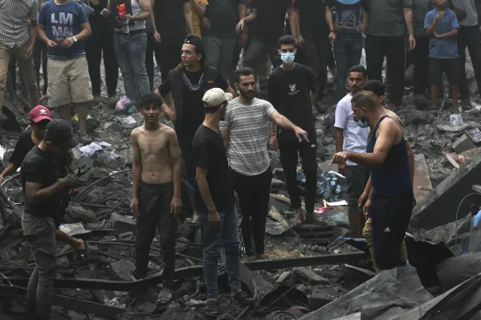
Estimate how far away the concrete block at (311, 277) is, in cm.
955.5
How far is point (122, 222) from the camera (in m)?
10.438
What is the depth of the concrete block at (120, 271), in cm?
946.9
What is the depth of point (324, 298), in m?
9.008
